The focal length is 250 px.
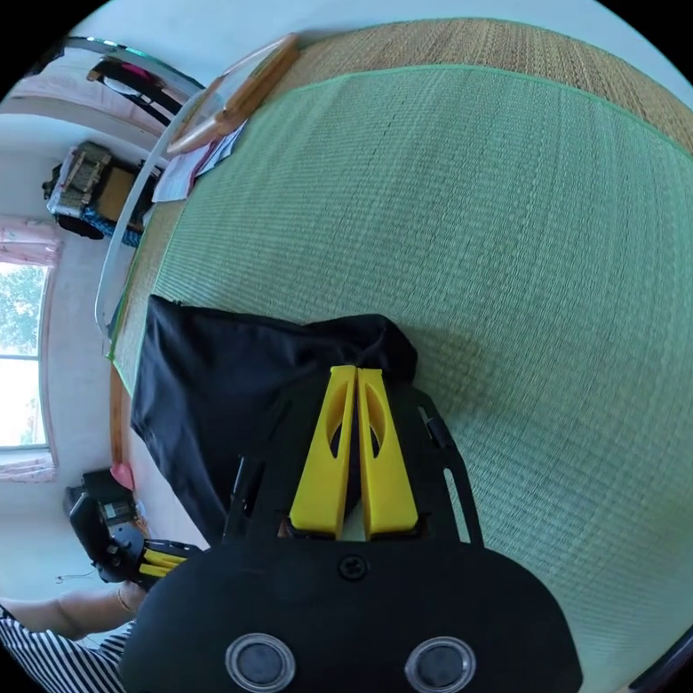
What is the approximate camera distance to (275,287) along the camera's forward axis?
36.5 cm

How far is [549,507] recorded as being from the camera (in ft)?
0.55

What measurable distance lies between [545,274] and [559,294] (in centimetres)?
2.4

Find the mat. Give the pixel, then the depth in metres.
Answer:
(529, 298), 0.208 metres

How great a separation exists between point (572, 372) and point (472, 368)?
10.5cm

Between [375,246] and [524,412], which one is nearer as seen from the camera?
[524,412]

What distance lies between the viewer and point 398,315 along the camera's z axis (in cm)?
27.2

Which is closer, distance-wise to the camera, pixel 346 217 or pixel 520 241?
pixel 520 241

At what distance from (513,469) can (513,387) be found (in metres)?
0.08

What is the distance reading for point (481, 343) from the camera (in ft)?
0.74

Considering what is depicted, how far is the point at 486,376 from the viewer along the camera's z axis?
8.72 inches

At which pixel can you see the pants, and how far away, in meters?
(218, 386), 0.340 meters

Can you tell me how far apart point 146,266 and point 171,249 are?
0.23 m

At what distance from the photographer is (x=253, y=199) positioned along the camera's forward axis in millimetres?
427

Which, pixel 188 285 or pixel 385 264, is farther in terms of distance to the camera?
pixel 188 285

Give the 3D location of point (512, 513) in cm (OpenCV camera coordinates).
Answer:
(17.4, 17.0, 18.6)

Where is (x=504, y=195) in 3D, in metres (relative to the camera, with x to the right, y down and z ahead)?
(0.175, -0.178, 0.224)

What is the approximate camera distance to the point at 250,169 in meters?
0.45

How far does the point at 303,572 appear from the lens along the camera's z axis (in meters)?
0.04
